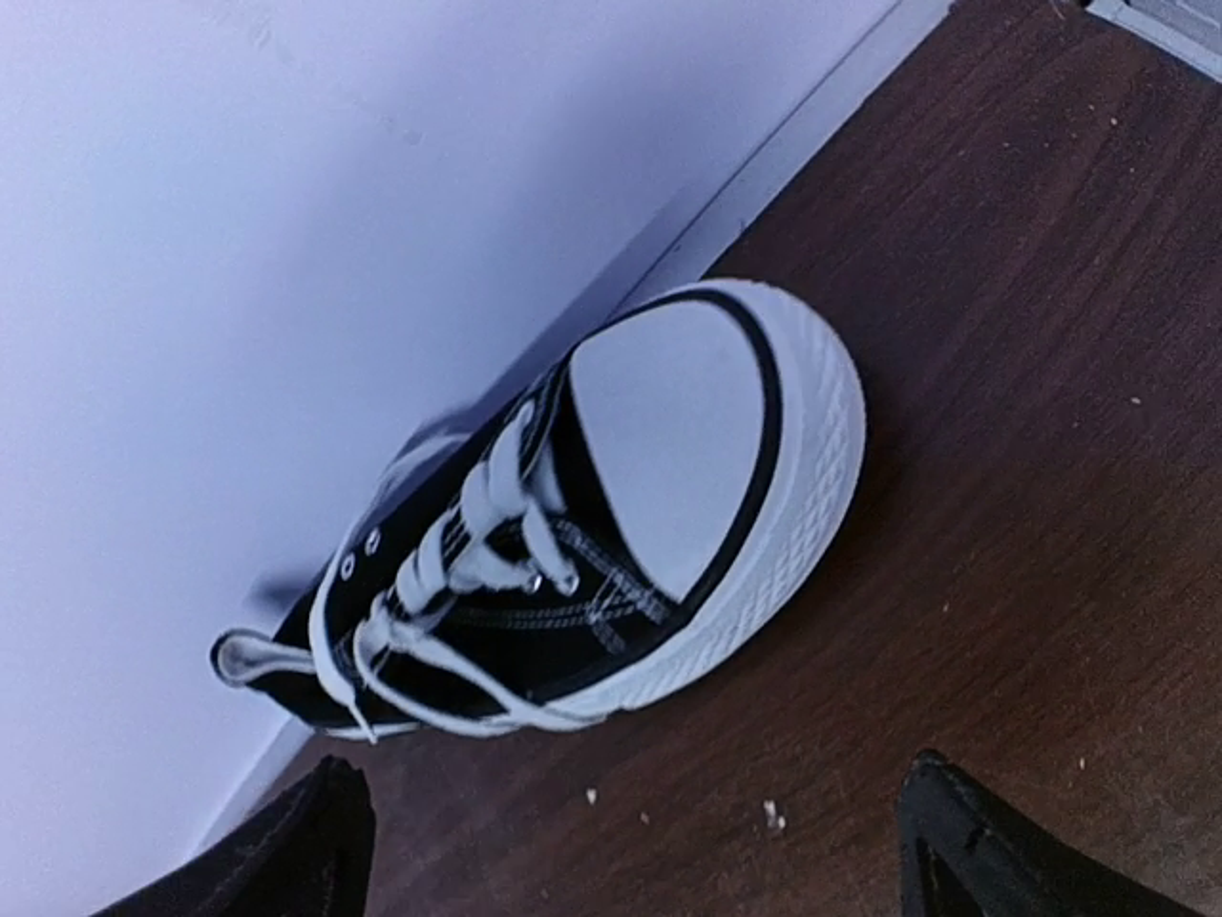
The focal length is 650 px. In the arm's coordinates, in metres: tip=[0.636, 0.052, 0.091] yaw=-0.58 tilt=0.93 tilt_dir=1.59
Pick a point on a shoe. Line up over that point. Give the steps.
Shoe: at (579, 554)
Spot straight below the gripper: (804, 742)
Error right in the picture ≈ -0.033 m
Error up in the picture ≈ 0.047 m
Picture right, in the arm's axes = (cos(yaw), sin(yaw)) = (cos(-0.58), sin(-0.58)) = (0.836, -0.548)
Picture up, in the arm's axes = (-sin(yaw), cos(yaw)) = (0.548, 0.836)
Move = error right * picture right + error up * picture up = -0.033 * (0.836, -0.548) + 0.047 * (0.548, 0.836) = (-0.002, 0.057) m
New position = tip + move = (0.636, 0.052) + (-0.002, 0.057) = (0.634, 0.109) m
Distance to move = sqrt((-0.002)^2 + 0.057^2) = 0.057 m
Lined up before the move (within 0.02 m)? 0.057 >= 0.02, so no
